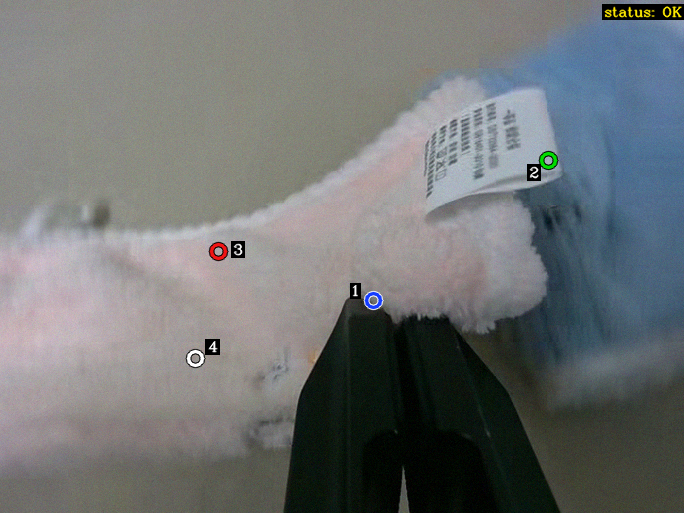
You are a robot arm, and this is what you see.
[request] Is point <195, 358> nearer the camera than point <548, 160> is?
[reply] Nope.
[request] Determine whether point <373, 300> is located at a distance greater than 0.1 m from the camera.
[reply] Nope.
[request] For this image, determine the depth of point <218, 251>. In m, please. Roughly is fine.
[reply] 0.13
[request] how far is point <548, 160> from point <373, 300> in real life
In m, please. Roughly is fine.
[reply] 0.04
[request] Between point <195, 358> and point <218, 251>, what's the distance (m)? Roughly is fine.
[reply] 0.03
